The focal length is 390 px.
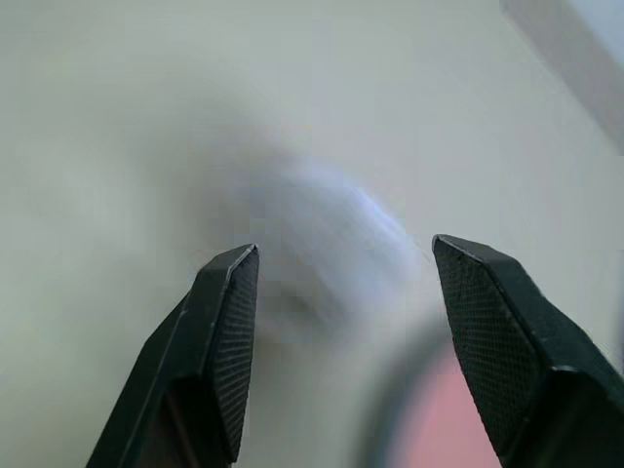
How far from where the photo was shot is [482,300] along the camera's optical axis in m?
0.074

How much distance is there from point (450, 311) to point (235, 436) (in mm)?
56

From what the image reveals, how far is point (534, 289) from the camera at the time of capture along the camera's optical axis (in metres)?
0.067

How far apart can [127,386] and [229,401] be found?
0.057 feet

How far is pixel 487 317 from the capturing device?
0.234ft

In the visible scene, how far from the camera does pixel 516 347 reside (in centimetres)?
6.2

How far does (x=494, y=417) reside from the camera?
0.070 meters

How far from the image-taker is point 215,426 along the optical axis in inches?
2.51

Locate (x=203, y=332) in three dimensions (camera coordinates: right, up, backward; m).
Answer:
(-0.017, -0.016, -0.064)

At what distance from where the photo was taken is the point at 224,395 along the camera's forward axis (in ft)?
0.214

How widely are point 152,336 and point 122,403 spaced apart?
0.036 feet

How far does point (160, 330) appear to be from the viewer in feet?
0.216

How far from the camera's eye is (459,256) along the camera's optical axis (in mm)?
86

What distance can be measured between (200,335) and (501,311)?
5.1 centimetres

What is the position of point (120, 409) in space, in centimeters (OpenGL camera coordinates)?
(-2.8, -2.7, -5.8)

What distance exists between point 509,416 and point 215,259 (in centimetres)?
6.3

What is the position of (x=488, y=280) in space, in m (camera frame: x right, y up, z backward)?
(0.034, -0.009, -0.071)

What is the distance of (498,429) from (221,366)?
0.167 ft
